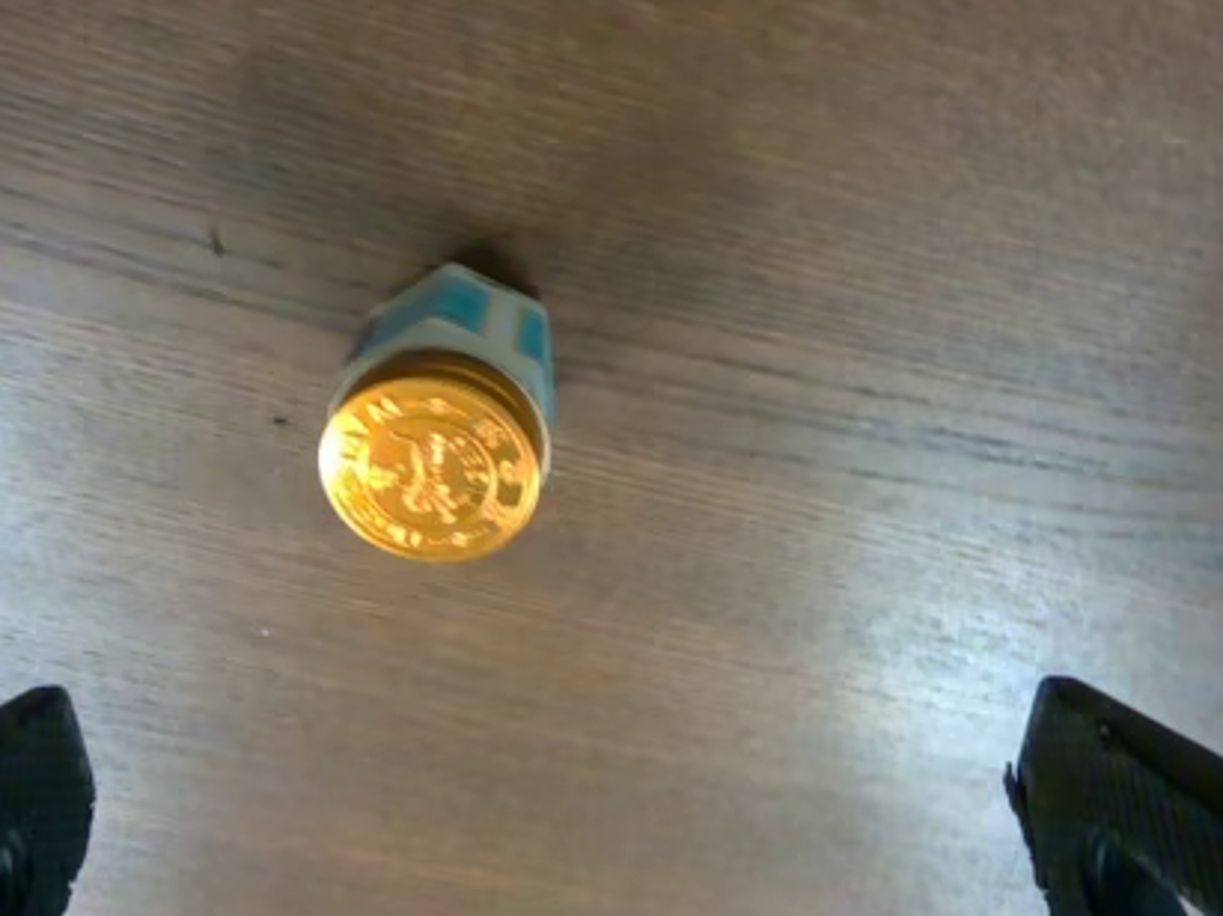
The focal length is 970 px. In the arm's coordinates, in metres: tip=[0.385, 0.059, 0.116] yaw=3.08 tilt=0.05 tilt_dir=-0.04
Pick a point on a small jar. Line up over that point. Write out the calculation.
Small jar: at (435, 438)
Going straight down, the gripper lands at: (586, 292)
Error right in the image ~ -0.025 m
Error up in the image ~ -0.009 m
Image right, in the arm's axes = (cos(yaw), sin(yaw)) = (cos(3.08), sin(3.08)) = (-0.998, 0.062)
Image up, in the arm's axes = (-sin(yaw), cos(yaw)) = (-0.062, -0.998)
Move = error right * image right + error up * image up = -0.025 * (-0.998, 0.062) + (-0.009) * (-0.062, -0.998) = (0.026, 0.007) m
New position = tip + move = (0.385, 0.059) + (0.026, 0.007) = (0.411, 0.066) m
Length of the move = sqrt(0.026**2 + 0.007**2) = 0.027 m
Lined up before the move (within 0.02 m)? 0.027 >= 0.02, so no
